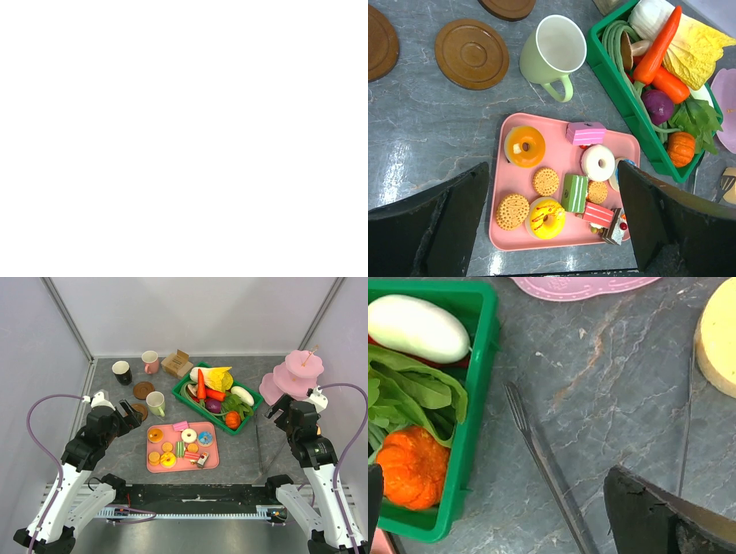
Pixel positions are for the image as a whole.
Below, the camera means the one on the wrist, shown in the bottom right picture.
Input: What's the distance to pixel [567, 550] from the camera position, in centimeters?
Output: 37.3 centimeters
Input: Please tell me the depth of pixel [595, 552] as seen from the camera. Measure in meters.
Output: 0.368 meters
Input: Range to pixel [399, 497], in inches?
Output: 13.3 inches
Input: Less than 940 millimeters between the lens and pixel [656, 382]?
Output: yes
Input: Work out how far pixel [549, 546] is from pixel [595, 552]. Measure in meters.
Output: 0.043 meters
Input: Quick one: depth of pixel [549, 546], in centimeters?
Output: 37.6 centimeters
